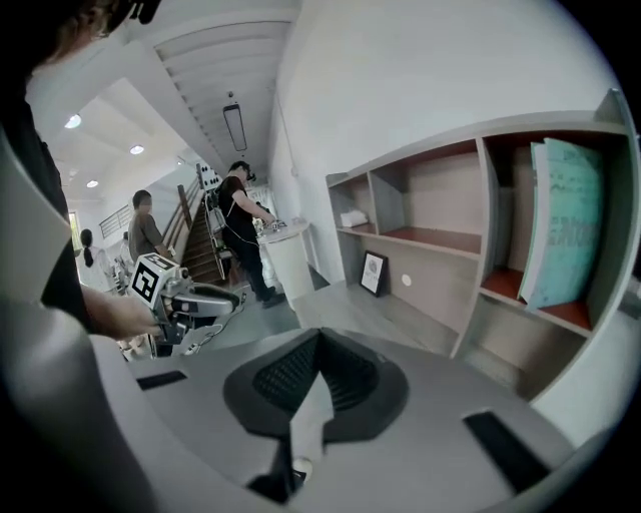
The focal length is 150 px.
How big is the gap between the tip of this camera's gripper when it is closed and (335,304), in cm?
66.0

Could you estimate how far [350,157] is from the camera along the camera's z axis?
0.652 metres

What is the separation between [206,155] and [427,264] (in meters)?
3.577

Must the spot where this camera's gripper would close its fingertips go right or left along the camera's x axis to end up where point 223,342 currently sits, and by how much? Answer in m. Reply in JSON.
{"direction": "left", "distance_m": 0.936}

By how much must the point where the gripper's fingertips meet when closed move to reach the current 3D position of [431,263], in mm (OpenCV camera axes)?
(382, -29, 340)

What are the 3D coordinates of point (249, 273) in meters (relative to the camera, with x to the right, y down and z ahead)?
(-0.782, 0.189, 1.574)

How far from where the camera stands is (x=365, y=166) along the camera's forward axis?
0.570 m

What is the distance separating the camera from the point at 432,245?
30.5 centimetres

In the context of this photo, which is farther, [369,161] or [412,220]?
[369,161]

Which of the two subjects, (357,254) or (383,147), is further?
(357,254)

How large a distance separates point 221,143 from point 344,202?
3.062 m

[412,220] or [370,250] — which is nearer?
[412,220]

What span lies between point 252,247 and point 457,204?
5.247 ft

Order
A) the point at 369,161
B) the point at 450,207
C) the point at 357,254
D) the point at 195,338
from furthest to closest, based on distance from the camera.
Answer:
the point at 195,338
the point at 357,254
the point at 369,161
the point at 450,207

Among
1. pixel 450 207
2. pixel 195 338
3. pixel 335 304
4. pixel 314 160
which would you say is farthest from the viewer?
pixel 195 338

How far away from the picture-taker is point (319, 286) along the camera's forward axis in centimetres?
179.0

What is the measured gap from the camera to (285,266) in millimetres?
1295

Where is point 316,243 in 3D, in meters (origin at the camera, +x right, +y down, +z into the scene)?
(-0.041, -0.130, 1.636)

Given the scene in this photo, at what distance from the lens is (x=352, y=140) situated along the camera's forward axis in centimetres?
58.9

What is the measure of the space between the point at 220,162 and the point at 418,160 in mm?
4015

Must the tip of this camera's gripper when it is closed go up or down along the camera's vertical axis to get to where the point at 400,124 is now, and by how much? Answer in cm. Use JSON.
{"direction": "up", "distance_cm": 47.1}

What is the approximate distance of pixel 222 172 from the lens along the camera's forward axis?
3.231 metres

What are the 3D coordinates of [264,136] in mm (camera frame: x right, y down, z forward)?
(-1102, -2357, 2432)

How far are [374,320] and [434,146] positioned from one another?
59.8cm

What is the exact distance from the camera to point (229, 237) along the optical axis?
139.4 cm

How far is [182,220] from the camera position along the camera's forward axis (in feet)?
10.751

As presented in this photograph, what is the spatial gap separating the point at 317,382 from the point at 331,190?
0.770 m
